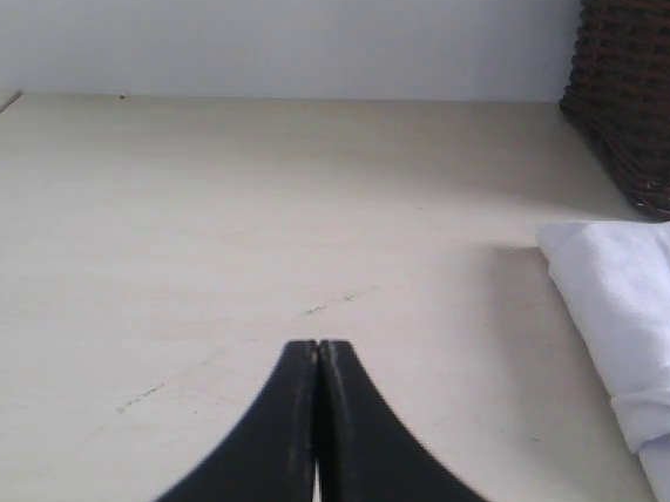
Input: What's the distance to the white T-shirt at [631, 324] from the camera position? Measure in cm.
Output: 31.7
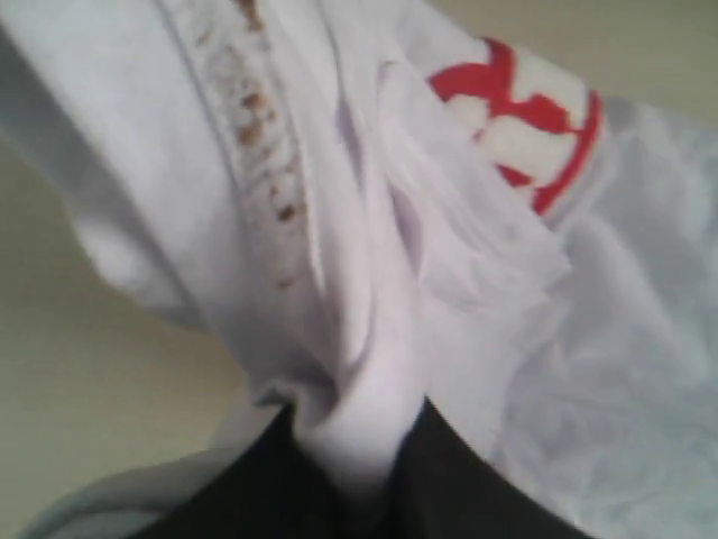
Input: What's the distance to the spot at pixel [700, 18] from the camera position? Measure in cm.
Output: 24.1
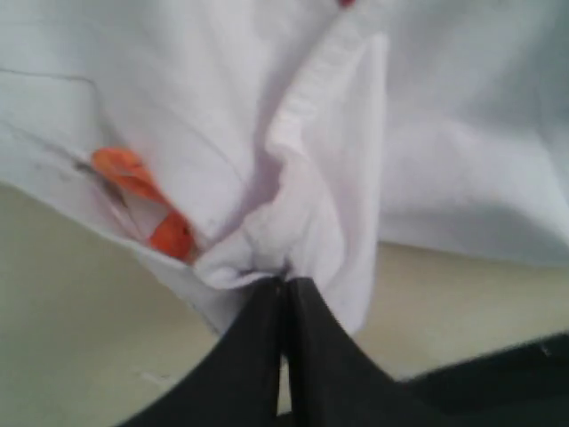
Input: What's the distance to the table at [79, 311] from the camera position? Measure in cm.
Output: 26.7
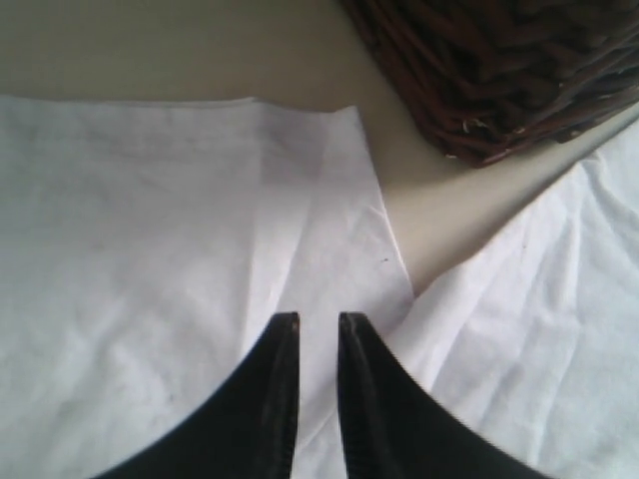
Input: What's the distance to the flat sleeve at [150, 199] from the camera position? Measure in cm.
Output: 19.3
